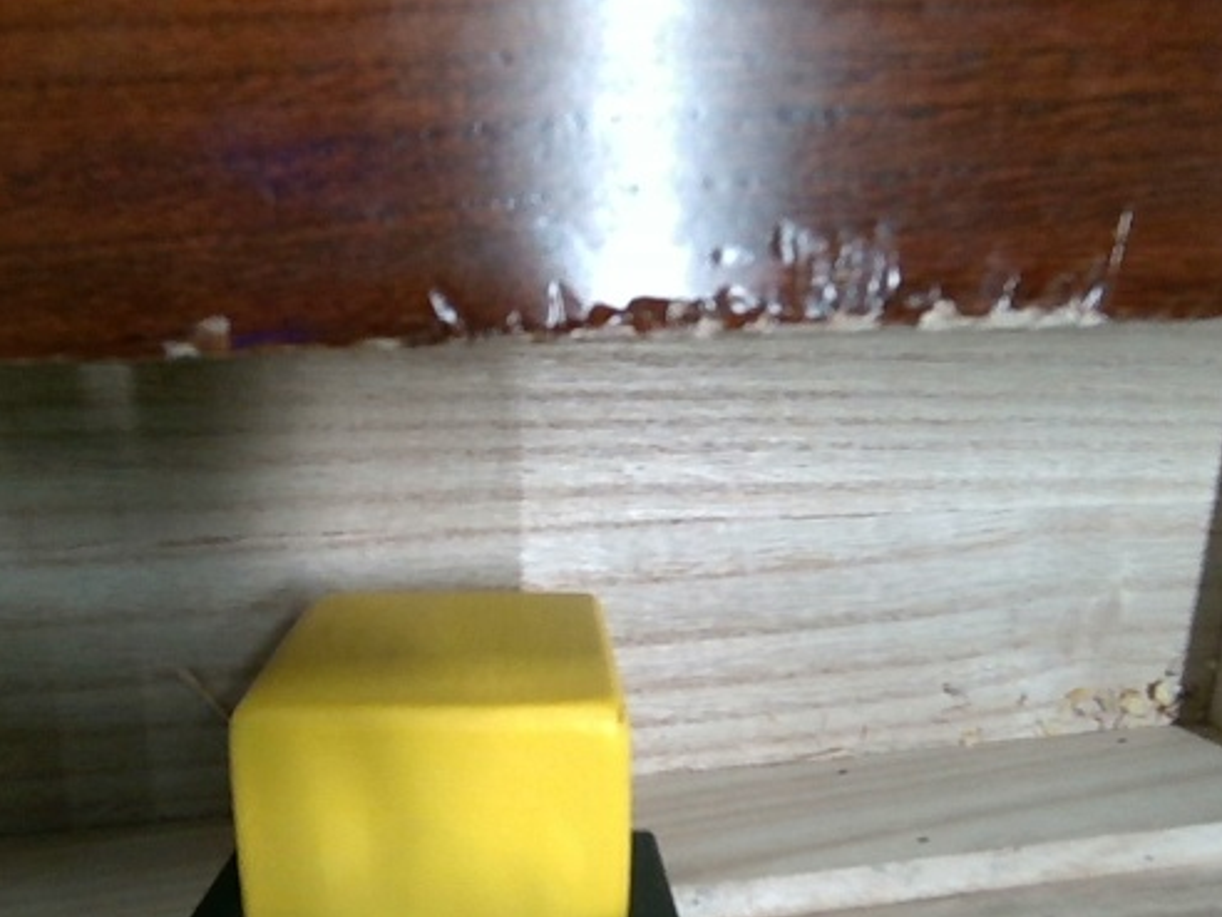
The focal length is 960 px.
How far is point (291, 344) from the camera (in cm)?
8.4
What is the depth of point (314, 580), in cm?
17.3
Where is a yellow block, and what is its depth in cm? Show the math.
Pixel: (433, 739)
Edge pixels: (237, 820), (629, 820)
Apparent size = 629 − 237 = 392 px
True size ≈ 4.8 cm
Depth = focal length × true size ÷ apparent size = 960 × 4.8 ÷ 392 = 11.8 cm
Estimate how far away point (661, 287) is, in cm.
8.9
